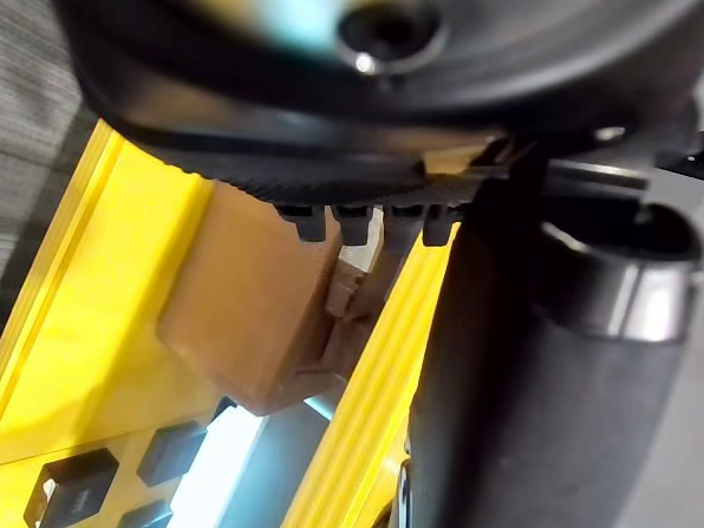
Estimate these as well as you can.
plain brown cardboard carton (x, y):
(259, 311)
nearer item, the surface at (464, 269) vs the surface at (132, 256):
The surface at (464, 269).
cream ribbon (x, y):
Cream ribbon not visible.
